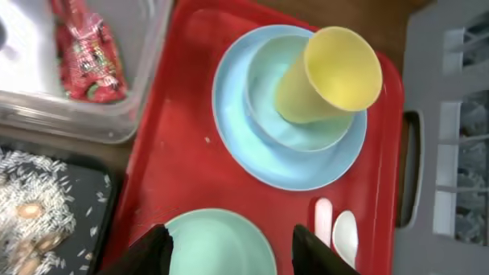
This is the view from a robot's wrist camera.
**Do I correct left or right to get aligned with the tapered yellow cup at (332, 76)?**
right

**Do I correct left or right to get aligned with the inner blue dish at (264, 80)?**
right

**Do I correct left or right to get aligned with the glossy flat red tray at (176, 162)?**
left

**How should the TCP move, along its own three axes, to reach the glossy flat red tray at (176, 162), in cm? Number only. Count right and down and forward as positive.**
(-5.5, 5.8, 15.8)

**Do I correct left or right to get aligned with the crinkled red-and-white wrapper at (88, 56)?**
left

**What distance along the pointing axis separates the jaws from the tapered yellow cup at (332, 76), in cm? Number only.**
18.9

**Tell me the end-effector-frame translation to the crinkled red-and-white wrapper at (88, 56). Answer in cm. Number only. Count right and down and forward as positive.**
(-13.5, -4.0, 18.4)

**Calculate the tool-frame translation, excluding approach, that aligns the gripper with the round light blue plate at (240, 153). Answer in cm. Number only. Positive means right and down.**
(0.9, 5.5)

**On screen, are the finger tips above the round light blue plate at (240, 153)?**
no

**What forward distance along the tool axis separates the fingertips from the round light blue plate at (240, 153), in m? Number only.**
0.171

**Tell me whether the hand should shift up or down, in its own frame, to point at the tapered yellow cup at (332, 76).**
up

